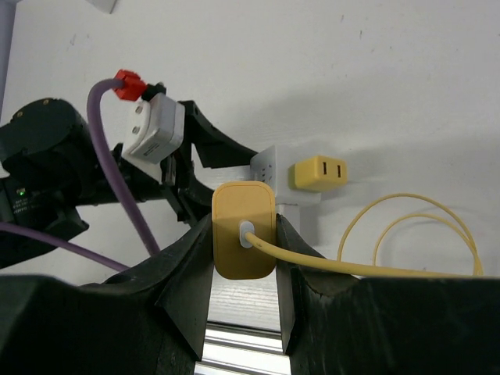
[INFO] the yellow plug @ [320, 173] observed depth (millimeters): 292
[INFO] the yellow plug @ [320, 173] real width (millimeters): 59
